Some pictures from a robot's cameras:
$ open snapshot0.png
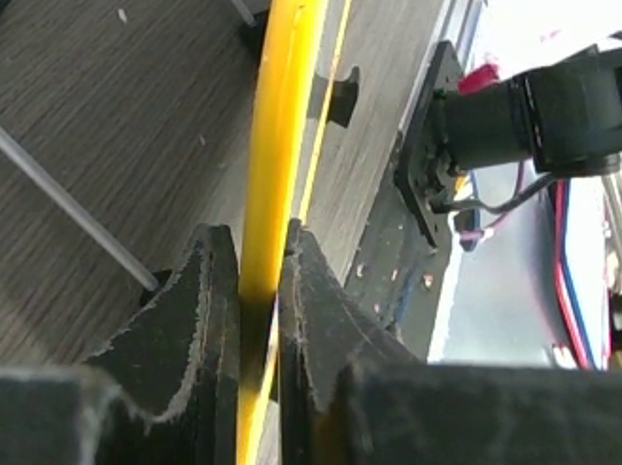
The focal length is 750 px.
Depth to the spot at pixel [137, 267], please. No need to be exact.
The camera is 26 cm from the spot at pixel [137, 267].

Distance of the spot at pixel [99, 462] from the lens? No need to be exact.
Somewhere near 3 cm.

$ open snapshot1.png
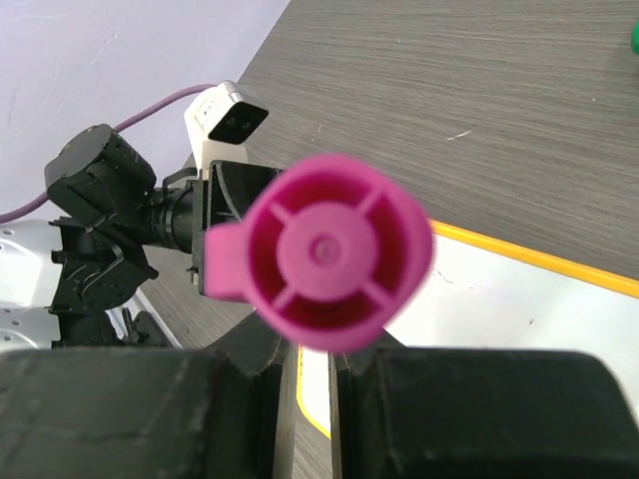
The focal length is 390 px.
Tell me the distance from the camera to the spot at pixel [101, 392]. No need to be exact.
3 cm or so.

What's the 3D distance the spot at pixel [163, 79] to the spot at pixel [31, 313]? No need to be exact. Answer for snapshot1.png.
It comes to 43 cm.

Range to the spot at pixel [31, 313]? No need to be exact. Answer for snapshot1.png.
The camera is 36 cm from the spot at pixel [31, 313].

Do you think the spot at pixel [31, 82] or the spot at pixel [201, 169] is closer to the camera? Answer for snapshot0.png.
The spot at pixel [31, 82] sits closer.

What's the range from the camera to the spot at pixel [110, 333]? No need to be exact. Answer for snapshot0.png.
25 cm.

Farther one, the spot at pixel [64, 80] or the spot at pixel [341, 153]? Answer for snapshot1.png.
Probably the spot at pixel [64, 80].

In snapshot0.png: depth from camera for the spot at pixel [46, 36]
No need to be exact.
Close to 23 cm.

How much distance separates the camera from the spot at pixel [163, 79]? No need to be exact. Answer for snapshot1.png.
64 cm or so.

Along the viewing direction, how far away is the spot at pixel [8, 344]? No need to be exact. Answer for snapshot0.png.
21 cm, roughly.

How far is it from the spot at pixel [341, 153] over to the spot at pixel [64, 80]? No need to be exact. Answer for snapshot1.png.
Around 42 cm.

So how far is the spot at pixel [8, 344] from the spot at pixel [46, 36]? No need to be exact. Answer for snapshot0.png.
Roughly 10 cm in a straight line.

